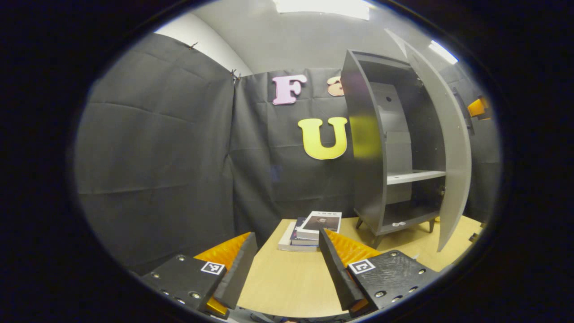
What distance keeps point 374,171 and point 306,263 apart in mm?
489

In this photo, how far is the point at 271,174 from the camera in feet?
3.331

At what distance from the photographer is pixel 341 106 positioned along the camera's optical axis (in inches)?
38.06

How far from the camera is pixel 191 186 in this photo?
0.652 m

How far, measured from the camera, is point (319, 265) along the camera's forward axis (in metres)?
0.407

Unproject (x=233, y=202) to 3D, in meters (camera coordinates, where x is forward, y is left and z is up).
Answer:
(0.986, 0.400, -0.344)

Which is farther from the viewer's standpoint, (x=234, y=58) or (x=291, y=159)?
(x=234, y=58)

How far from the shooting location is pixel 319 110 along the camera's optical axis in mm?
996

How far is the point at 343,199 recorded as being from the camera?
3.044ft

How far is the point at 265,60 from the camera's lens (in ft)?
6.530

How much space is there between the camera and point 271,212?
1.023 m

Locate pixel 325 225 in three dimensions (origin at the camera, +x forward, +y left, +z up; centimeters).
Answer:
(57.8, -17.7, -32.7)

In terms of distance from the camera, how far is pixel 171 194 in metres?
0.517

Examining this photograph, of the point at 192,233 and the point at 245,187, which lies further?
the point at 245,187

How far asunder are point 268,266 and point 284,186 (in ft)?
2.121

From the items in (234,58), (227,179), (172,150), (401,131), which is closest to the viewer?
(172,150)

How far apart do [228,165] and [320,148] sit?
67.2cm

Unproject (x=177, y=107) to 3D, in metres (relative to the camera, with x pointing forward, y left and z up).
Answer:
(0.564, 0.600, 0.343)

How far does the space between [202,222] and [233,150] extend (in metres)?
0.610

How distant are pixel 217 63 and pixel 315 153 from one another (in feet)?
3.940

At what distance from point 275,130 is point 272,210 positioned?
2.220 ft

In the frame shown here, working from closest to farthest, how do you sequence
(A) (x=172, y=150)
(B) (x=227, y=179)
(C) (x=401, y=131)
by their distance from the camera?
(A) (x=172, y=150) < (C) (x=401, y=131) < (B) (x=227, y=179)
